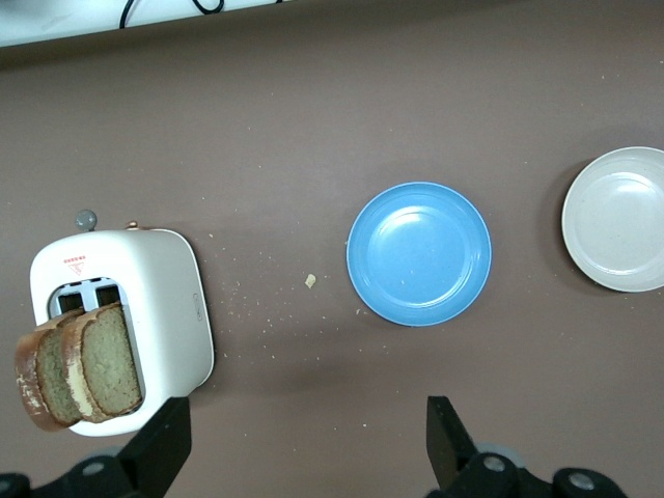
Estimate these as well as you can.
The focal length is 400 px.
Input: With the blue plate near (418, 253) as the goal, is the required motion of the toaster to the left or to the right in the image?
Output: right
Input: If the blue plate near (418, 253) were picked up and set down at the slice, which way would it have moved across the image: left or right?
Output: left
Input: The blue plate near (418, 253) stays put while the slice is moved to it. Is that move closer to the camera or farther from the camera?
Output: farther
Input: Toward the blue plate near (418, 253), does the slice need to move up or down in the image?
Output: up
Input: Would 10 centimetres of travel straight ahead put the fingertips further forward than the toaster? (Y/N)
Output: N
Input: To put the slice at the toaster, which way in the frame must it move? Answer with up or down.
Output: up
